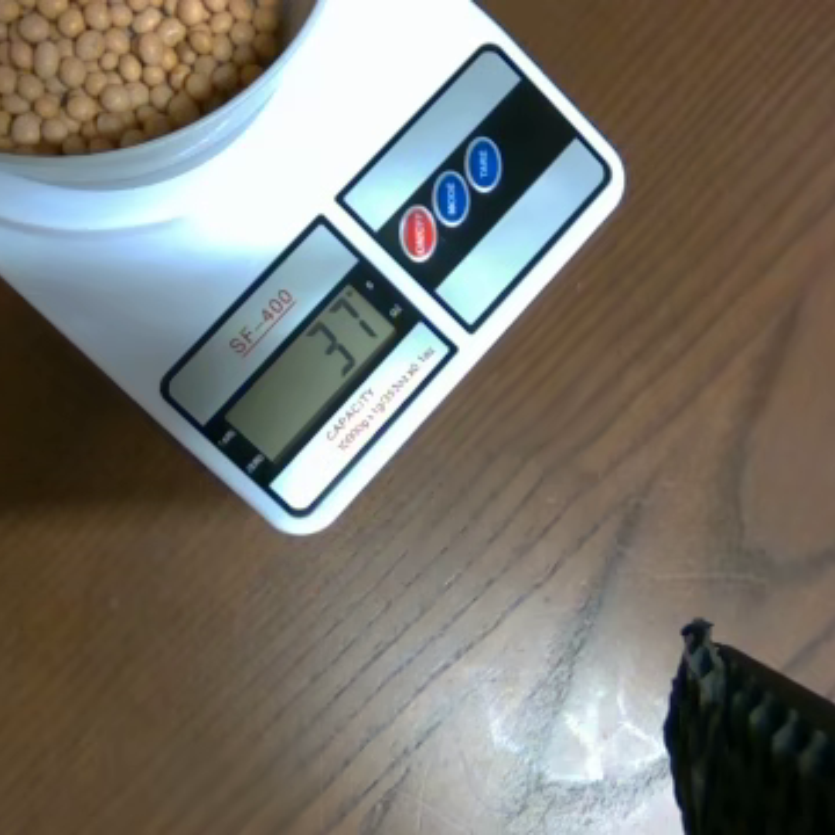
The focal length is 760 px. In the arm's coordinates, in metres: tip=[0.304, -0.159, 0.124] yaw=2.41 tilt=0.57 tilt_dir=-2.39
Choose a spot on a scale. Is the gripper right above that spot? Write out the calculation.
Scale: pixel (344, 349)
Going straight down, the gripper lands at: (298, 582)
Offset right in the picture: about 0.011 m
Offset up in the picture: about 0.067 m
Picture right, in the arm's axes = (cos(yaw), sin(yaw)) = (cos(2.41), sin(2.41)) = (-0.744, 0.668)
Picture up, in the arm's axes = (-sin(yaw), cos(yaw)) = (-0.668, -0.744)
Move = offset right * picture right + offset up * picture up = 0.011 * (-0.744, 0.668) + 0.067 * (-0.668, -0.744) = (-0.053, -0.043) m
Target = tip + move = (0.304, -0.159) + (-0.053, -0.043) = (0.251, -0.202) m
Distance to move = sqrt((-0.053)^2 + (-0.043)^2) = 0.068 m
Lined up (within 0.02 m)? 0.068 >= 0.02, so no
